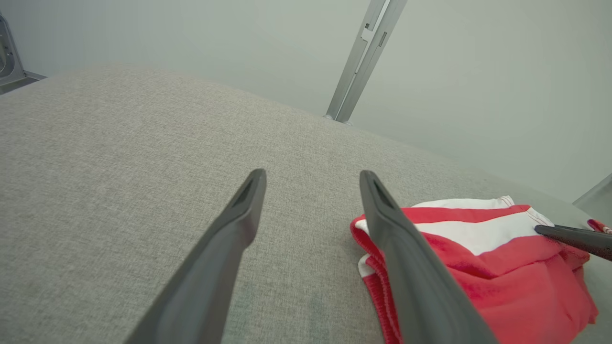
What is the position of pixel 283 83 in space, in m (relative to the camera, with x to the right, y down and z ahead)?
(-0.062, -0.232, 0.670)

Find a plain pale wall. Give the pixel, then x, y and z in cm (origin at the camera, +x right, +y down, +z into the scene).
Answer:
(191, 38), at (-30.4, -33.8, 61.8)

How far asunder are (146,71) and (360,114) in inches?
21.61

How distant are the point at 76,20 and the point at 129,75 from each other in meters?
0.550

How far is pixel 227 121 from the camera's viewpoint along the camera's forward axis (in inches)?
11.44

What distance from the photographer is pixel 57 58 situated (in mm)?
677

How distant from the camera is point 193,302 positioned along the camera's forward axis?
56 millimetres

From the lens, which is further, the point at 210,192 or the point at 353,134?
the point at 353,134

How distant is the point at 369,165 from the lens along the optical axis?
0.310m

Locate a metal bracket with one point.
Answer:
(7, 61)

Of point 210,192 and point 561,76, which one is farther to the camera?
point 561,76

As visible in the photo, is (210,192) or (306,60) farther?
(306,60)

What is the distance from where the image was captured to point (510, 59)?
57.4 centimetres

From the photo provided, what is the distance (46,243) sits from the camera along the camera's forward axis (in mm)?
139

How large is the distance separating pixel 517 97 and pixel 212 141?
806 mm

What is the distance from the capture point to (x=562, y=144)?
0.699 meters

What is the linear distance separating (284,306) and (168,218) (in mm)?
106

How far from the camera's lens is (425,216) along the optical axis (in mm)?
246

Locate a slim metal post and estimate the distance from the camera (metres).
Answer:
[364, 52], 0.604 metres

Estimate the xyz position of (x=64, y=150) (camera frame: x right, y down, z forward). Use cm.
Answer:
(-20.8, -1.2, 19.3)
